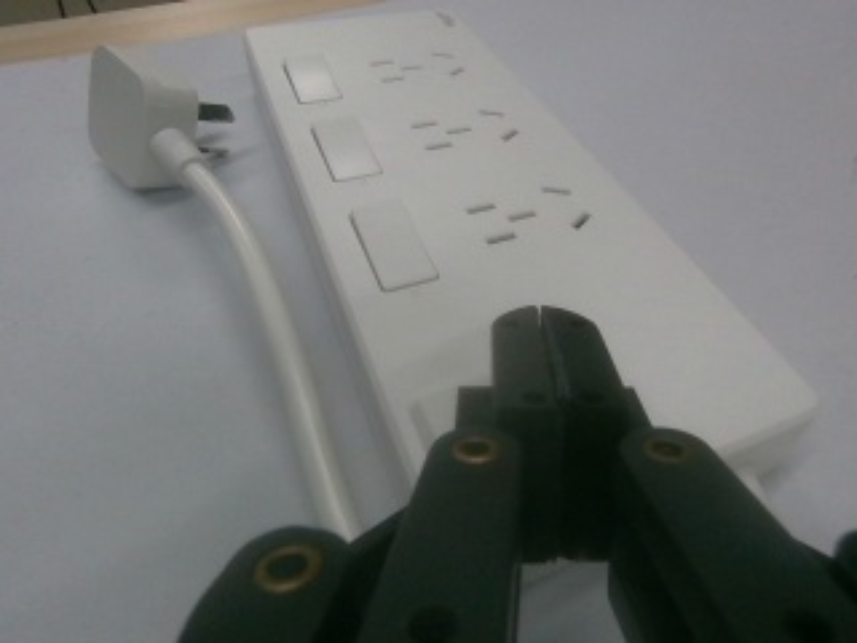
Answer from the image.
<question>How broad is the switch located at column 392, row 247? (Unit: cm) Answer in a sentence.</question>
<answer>My estimate is 1.4 cm.</answer>
